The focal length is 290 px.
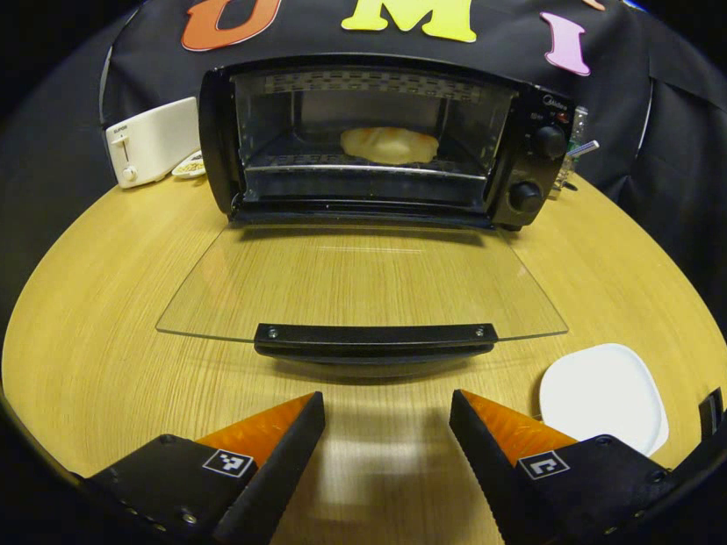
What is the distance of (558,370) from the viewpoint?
150 millimetres

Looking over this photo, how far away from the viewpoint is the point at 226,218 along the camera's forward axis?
0.942 feet

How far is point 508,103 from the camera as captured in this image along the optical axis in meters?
0.183

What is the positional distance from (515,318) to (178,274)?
28.8cm

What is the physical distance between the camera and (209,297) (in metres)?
0.200

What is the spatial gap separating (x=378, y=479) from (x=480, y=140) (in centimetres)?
32.8

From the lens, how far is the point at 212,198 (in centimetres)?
32.2

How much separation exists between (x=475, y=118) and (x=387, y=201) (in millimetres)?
153

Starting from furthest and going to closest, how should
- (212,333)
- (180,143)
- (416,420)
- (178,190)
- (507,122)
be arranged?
(180,143), (178,190), (507,122), (212,333), (416,420)

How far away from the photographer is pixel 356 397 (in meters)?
0.149

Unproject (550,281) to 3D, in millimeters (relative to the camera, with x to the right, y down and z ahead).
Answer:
(177, 7, 231)

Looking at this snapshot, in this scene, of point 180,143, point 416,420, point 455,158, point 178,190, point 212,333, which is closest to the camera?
point 416,420

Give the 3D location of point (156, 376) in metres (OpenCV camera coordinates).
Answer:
(-0.142, 0.075, 0.141)

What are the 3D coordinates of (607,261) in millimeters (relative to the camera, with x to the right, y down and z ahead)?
(303, -21, 262)

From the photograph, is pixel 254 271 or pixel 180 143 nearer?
pixel 254 271

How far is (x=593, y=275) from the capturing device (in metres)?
0.242

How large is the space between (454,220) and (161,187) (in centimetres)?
44.8

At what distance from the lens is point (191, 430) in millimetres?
120

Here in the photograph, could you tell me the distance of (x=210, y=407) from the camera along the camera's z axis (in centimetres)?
13.4

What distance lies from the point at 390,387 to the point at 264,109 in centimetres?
31.3

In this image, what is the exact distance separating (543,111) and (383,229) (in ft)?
0.663

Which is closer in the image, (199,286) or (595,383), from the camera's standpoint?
(595,383)
